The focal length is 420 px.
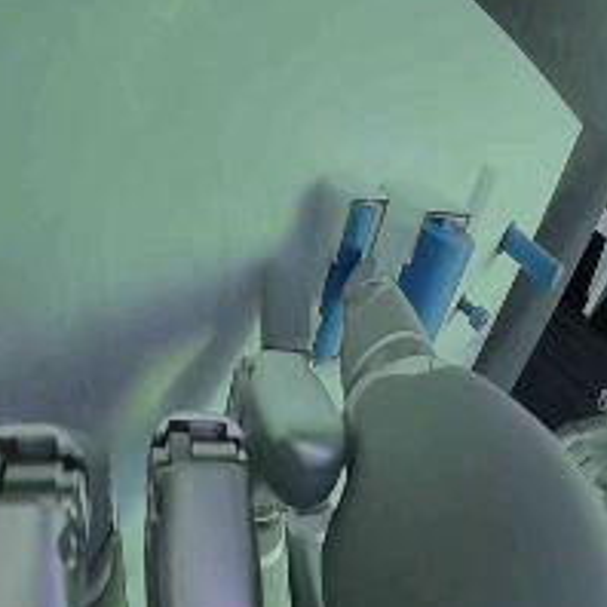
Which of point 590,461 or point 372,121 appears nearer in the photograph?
point 372,121

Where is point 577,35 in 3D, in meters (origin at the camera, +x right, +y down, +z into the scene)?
(0.165, -0.145, 0.209)

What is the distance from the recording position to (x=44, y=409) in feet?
0.303

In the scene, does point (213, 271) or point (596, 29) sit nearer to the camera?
point (213, 271)

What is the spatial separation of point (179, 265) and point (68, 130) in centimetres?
4.0

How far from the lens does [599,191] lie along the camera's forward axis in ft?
1.531

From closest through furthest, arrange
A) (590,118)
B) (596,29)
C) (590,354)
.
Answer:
(596,29) → (590,118) → (590,354)

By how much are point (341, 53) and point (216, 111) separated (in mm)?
39

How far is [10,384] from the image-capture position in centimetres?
8.4

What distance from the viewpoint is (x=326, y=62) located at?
0.108 m

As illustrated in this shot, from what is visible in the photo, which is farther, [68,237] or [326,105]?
[326,105]

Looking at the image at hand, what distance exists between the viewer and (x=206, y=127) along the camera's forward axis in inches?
3.71

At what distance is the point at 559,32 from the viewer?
19.1 cm

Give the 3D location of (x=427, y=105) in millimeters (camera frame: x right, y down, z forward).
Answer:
(44, -59, 143)

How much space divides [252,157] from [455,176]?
10.9 centimetres

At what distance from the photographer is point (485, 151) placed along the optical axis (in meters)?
0.187

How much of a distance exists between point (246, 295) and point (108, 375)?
0.146ft

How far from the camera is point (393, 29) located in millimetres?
117

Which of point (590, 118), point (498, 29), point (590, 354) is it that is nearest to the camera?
point (498, 29)

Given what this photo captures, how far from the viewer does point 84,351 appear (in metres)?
0.095

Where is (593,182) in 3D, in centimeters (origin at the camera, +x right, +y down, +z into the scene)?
(33.9, -13.2, 41.5)

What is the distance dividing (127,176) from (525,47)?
187 millimetres

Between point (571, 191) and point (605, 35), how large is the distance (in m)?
0.148
